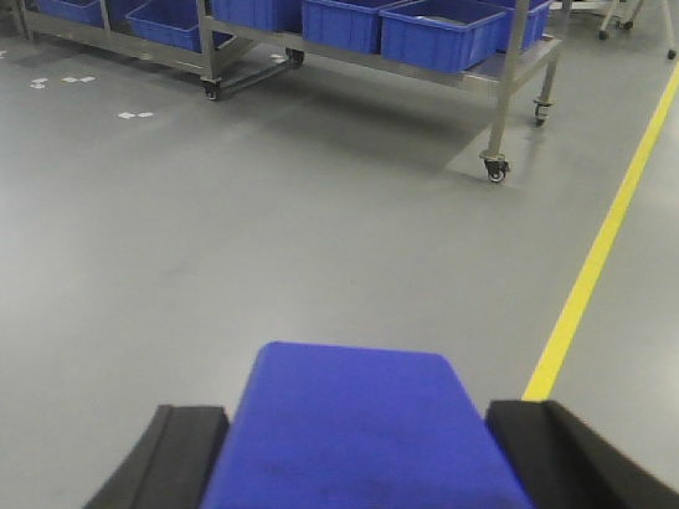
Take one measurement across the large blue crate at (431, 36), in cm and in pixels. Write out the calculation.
True size ≈ 45.5 cm
Endpoints: (382, 36), (498, 36)
Apparent size = 498 - 382 = 116 px
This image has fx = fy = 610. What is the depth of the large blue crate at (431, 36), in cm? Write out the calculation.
Distance = focal length × true size / apparent size = 610 × 45.5 / 116 = 239.3 cm
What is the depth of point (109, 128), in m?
2.625
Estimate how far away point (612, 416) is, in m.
1.472
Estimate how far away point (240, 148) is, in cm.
254.3
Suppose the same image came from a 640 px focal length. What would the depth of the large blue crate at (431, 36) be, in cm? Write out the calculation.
Distance = focal length × true size / apparent size = 640 × 45.5 / 116 = 251.0 cm
